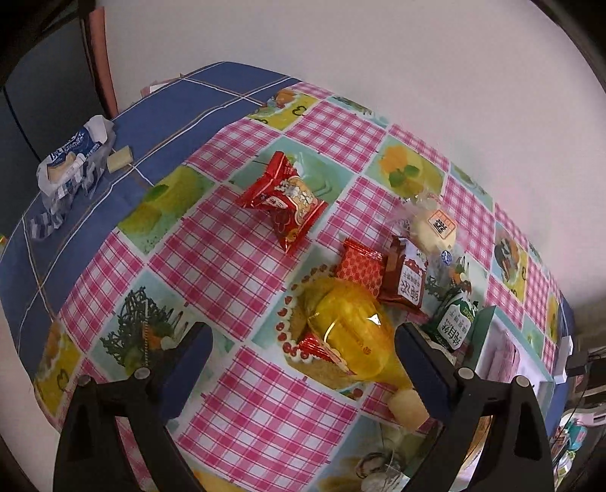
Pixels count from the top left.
<question>Estimate how far from the lens the red-orange packet located at (360, 267) is.
Options: 4.2 inches | 8.6 inches</question>
<answer>8.6 inches</answer>
<question>Find the depth of the yellow snack bag located at (352, 336).
Options: 16.3 inches | 9.8 inches | 5.9 inches</question>
<answer>5.9 inches</answer>
<question>Tell me the depth offset from the checked tablecloth located at (227, 265) to pixel (128, 112).
Options: 1.7 inches | 2.8 inches | 1.1 inches | 0.7 inches</question>
<answer>2.8 inches</answer>
<question>What's the z-distance of the green packet located at (452, 322) from the camera?
Options: 4.5 inches | 2.6 inches | 13.6 inches | 7.8 inches</question>
<answer>7.8 inches</answer>
<question>what is distance of the red snack packet located at (284, 200) to the camera
Options: 7.5 inches | 4.1 inches</question>
<answer>7.5 inches</answer>
